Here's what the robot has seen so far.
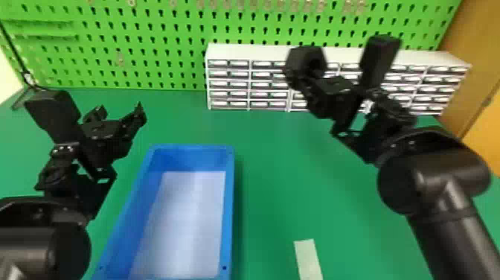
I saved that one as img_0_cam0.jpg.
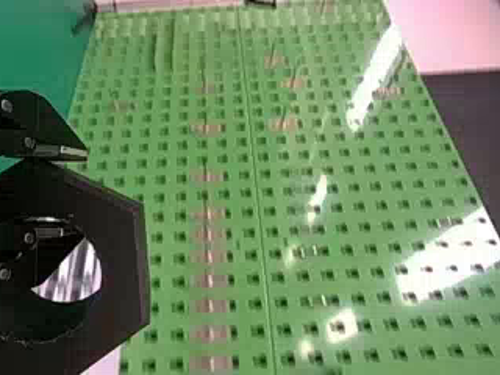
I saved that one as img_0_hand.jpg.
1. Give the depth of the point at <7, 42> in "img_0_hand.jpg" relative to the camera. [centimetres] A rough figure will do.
Approximately 64 centimetres
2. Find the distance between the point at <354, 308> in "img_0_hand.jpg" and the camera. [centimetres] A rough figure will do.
Approximately 65 centimetres
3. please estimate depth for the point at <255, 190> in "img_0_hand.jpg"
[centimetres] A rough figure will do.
Approximately 78 centimetres
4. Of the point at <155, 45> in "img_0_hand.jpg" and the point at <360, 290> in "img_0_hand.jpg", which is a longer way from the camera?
The point at <155, 45> in "img_0_hand.jpg"
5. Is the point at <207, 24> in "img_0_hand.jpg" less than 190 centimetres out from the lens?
Yes
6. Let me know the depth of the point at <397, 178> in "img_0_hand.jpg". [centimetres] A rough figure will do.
Approximately 81 centimetres
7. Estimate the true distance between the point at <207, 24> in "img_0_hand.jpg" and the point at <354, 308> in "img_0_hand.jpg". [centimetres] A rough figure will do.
Approximately 96 centimetres
